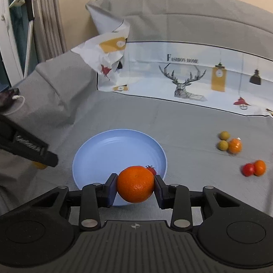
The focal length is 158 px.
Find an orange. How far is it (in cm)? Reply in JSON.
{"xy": [135, 184], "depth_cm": 11.7}
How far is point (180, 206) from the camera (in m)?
0.071
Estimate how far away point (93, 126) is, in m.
0.444
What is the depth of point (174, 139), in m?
0.395
